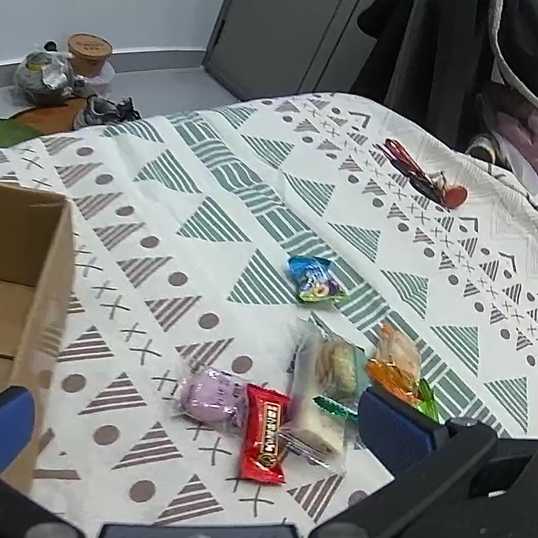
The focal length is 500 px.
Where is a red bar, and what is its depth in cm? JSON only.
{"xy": [265, 435], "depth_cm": 32.3}
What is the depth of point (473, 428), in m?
0.085
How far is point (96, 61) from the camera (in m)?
1.326
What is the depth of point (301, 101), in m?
0.725
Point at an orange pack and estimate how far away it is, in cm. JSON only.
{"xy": [395, 361], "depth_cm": 36.0}
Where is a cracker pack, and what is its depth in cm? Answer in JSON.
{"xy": [327, 381], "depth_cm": 34.0}
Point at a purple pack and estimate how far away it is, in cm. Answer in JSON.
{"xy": [213, 395], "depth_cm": 33.5}
